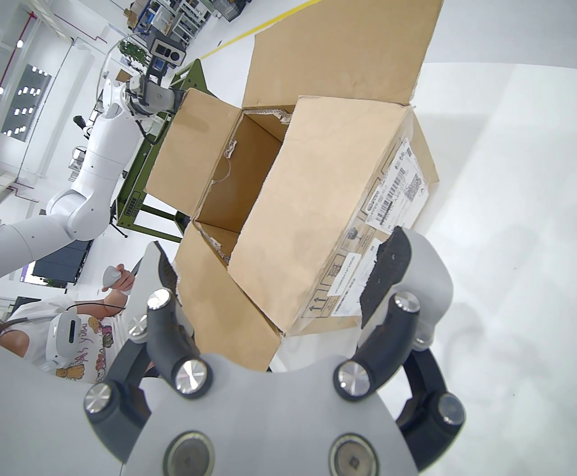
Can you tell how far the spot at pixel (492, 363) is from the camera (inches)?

Roughly 7.8 in.

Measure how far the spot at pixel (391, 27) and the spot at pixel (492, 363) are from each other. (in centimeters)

Just about 34.4 cm.

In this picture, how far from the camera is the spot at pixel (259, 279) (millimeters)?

The depth is 234 mm.

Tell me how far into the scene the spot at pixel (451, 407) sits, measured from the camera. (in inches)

Somewhere near 2.1 in.

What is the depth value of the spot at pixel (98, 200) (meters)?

I'd estimate 0.503 m.

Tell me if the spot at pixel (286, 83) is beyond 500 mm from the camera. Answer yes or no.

No.

